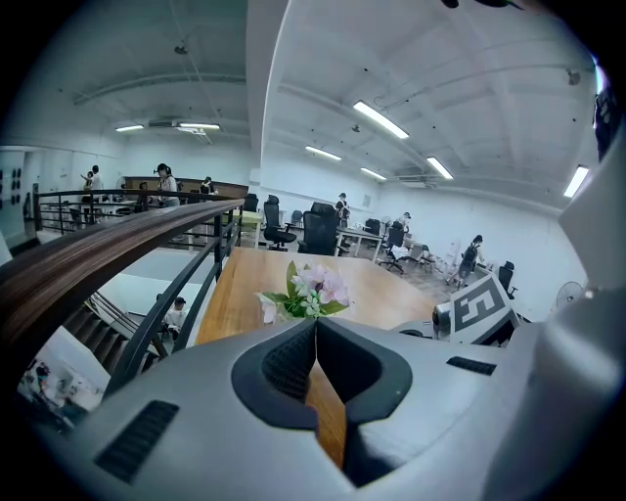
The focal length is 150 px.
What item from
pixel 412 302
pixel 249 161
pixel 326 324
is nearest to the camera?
pixel 326 324

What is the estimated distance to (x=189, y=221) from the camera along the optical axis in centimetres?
37.8

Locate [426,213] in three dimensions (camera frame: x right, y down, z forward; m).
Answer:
(4.151, -1.259, 4.579)

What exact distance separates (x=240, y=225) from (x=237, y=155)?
3.93 meters

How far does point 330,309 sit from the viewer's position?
0.29m

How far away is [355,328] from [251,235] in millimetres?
3918

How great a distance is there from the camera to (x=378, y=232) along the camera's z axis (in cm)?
535.5

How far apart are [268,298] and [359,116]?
4.04 meters

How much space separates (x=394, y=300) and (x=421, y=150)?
16.546 feet

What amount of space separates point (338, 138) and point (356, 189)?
230.7 centimetres

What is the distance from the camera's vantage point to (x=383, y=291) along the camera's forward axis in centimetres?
67.1

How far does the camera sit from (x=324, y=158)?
5307mm

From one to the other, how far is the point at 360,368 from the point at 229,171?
581.5 cm

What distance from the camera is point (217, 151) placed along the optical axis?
13.000ft

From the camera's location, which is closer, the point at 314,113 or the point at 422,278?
the point at 314,113

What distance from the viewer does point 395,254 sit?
3.61 metres

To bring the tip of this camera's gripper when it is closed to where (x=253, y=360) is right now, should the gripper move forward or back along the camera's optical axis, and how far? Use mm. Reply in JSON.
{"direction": "back", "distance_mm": 56}

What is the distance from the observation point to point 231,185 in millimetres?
4483

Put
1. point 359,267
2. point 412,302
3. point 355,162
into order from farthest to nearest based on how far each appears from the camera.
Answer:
point 355,162 > point 359,267 > point 412,302

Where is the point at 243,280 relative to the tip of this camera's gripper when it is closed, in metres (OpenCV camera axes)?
(-0.264, 0.064, 0.388)

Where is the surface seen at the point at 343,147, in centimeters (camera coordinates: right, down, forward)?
(105.0, -353.4, 453.4)

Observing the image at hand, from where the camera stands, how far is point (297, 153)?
5.00 m

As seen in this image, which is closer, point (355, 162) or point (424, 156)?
point (424, 156)

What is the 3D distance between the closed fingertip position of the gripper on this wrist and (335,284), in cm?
15.6

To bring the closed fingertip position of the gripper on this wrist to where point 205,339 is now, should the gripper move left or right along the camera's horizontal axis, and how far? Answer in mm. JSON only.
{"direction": "left", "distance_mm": 232}

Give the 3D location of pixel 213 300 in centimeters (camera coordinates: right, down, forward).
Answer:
(-28.0, 14.8, 35.4)

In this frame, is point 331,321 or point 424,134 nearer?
point 331,321
